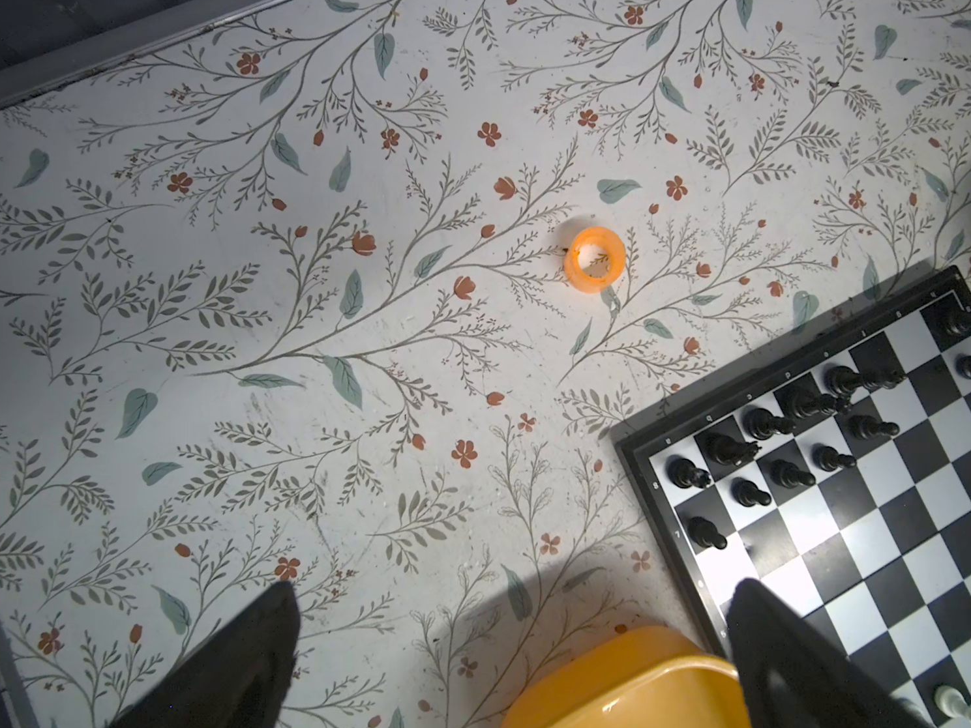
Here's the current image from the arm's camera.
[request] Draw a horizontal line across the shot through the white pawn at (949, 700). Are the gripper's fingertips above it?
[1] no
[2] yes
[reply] 2
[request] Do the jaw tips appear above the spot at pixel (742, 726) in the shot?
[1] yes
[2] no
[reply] 1
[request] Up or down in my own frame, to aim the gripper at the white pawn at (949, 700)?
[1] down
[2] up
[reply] 1
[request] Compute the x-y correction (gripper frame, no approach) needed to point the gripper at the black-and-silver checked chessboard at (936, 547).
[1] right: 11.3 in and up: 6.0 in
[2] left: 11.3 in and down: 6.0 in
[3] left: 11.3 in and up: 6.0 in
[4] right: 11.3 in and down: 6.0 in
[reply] 4
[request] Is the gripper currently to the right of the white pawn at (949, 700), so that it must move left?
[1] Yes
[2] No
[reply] 2
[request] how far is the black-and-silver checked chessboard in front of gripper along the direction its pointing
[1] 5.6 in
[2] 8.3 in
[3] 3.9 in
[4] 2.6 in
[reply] 1
